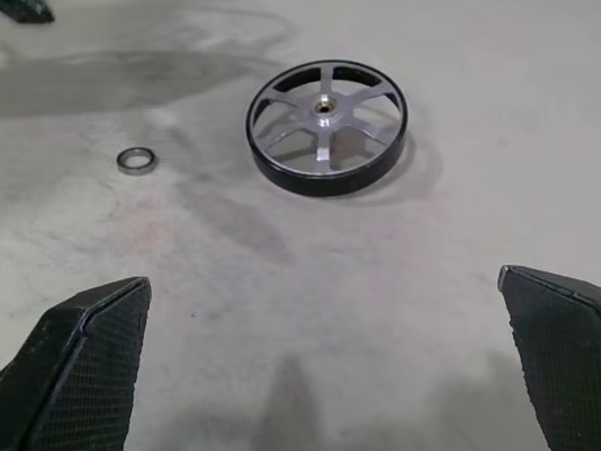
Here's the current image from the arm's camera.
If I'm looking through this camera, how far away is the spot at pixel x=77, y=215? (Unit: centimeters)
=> ~24.7 cm
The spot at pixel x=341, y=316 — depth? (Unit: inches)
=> ~8.2 in
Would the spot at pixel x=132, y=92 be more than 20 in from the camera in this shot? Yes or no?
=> No
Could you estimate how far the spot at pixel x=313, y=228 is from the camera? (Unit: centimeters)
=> ~24.6 cm
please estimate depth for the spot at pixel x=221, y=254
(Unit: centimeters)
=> ~23.2 cm
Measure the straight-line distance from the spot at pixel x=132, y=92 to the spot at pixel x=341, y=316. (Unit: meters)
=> ~0.211 m
